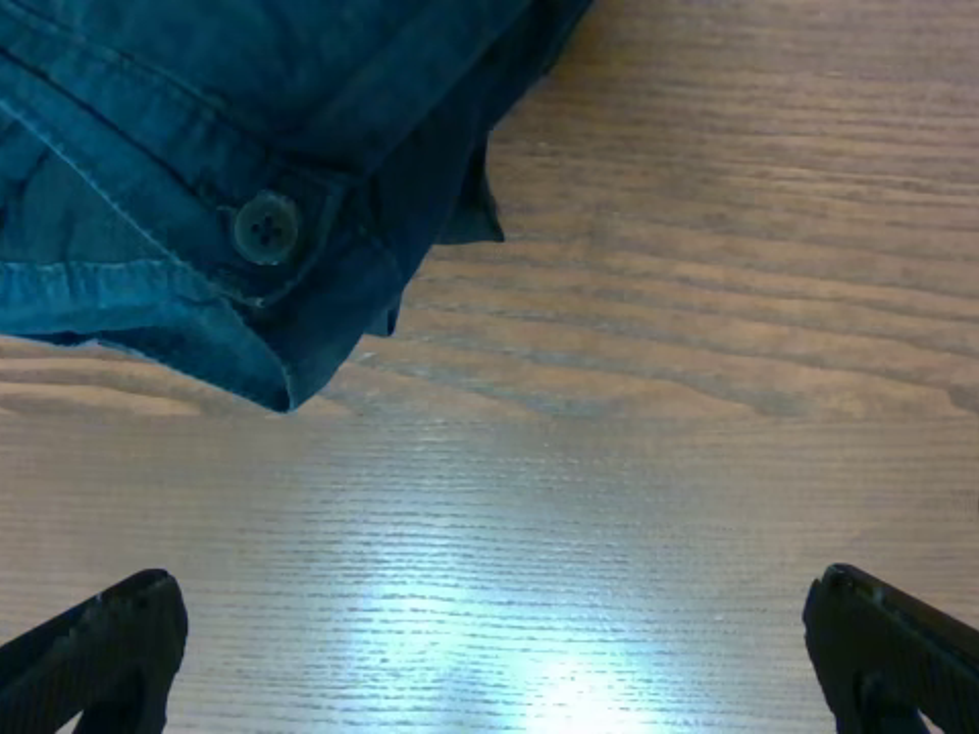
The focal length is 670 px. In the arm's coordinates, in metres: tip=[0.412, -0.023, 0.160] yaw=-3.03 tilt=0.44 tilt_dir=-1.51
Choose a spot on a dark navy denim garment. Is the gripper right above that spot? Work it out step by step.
Dark navy denim garment: at (160, 176)
Where the gripper would land: (484, 446)
Gap right in the picture ≈ -0.073 m
Gap up in the picture ≈ 0.074 m
Picture right, in the arm's axes = (cos(yaw), sin(yaw)) = (cos(-3.03), sin(-3.03)) = (-0.994, -0.111)
Picture up, in the arm's axes = (-sin(yaw), cos(yaw)) = (0.111, -0.994)
Move = gap right × picture right + gap up × picture up = -0.073 × (-0.994, -0.111) + 0.074 × (0.111, -0.994) = (0.081, -0.065) m
Goal = tip + move = (0.412, -0.023) + (0.081, -0.065) = (0.493, -0.088) m
Length of the move = √(0.081² + (-0.065)²) = 0.104 m
Lined up (within 0.02 m)? 0.104 ≥ 0.02, so no
